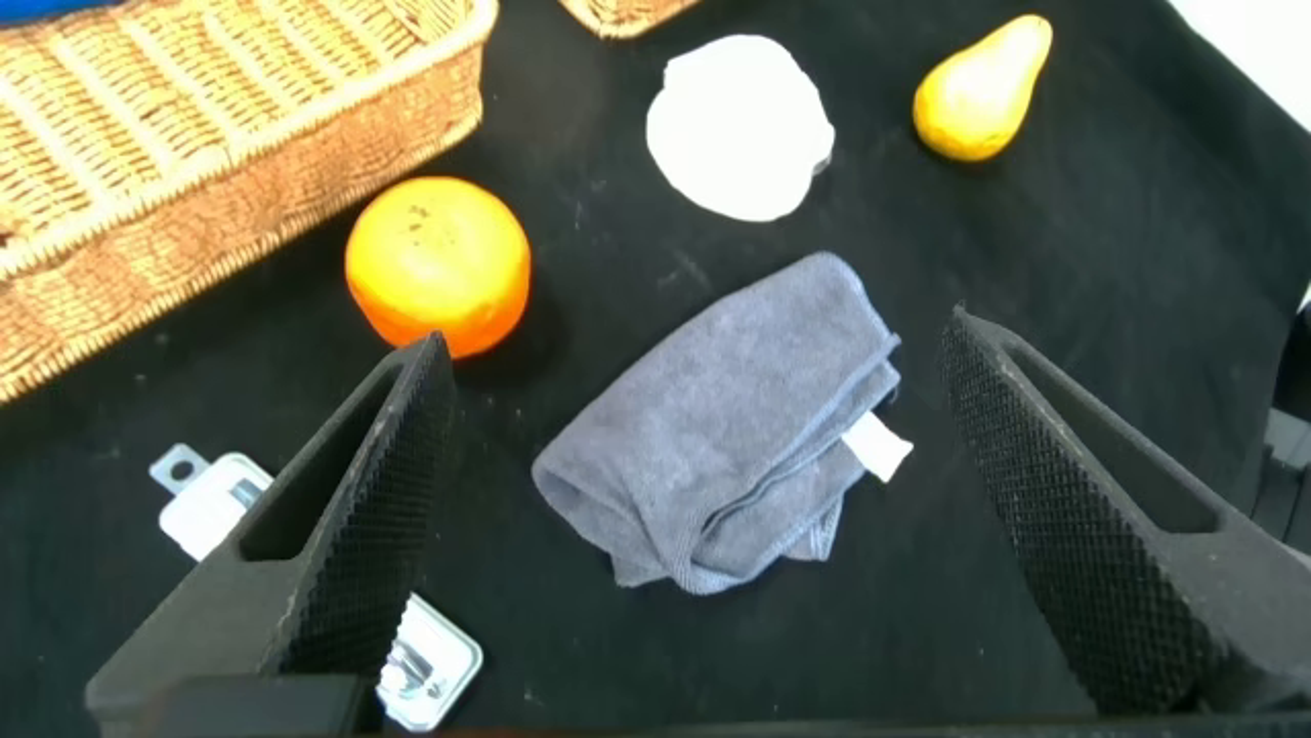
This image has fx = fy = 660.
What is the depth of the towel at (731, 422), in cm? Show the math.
Actual size: about 11.8 cm
Endpoints: (661, 342), (832, 538)
Apparent size = sqrt((832 - 661)^2 + (538 - 342)^2) = 260 px
Distance from the camera = focal length * actual size / apparent size = 660 * 11.8 / 260 = 30.0 cm
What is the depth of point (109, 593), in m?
0.228
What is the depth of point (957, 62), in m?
0.404
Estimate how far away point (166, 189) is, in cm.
22.3
